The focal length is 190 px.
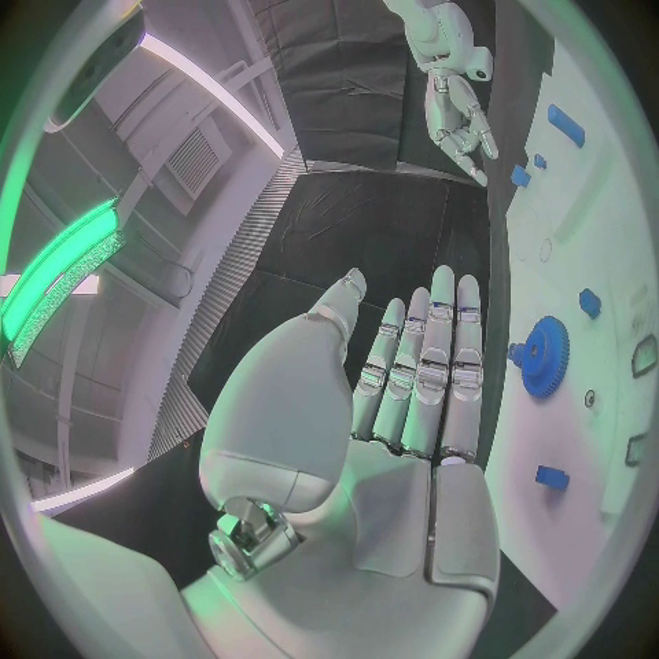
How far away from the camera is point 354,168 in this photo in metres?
1.136

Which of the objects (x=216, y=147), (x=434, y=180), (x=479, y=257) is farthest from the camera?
(x=216, y=147)

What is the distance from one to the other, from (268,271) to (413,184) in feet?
3.276

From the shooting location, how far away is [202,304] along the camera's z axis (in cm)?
146.5

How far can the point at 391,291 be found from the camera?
0.785 metres

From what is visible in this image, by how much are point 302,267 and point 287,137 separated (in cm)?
164.1

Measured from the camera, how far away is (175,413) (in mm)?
1162

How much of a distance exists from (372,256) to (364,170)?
62.6cm

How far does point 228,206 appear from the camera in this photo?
5.421ft

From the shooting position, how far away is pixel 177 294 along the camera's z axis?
147.6cm

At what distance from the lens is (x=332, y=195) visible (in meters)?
1.110

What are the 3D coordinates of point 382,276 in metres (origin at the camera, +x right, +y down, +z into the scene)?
(0.228, -0.199, 0.820)

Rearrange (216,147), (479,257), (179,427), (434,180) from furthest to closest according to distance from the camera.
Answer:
(216,147) → (179,427) → (434,180) → (479,257)

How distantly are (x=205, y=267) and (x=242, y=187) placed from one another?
2.685ft

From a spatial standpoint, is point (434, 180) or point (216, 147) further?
point (216, 147)

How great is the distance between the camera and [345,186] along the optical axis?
1097 mm

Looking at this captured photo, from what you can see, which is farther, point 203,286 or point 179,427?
point 203,286

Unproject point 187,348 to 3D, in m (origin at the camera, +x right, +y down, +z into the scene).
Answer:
(-1.277, 0.121, 1.351)

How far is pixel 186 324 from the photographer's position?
4.793ft

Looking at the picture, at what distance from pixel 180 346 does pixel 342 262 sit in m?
1.617

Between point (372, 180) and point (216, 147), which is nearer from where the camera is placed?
point (372, 180)

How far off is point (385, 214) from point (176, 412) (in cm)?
189.5

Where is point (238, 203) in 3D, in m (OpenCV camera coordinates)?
(-1.009, -1.091, 1.681)
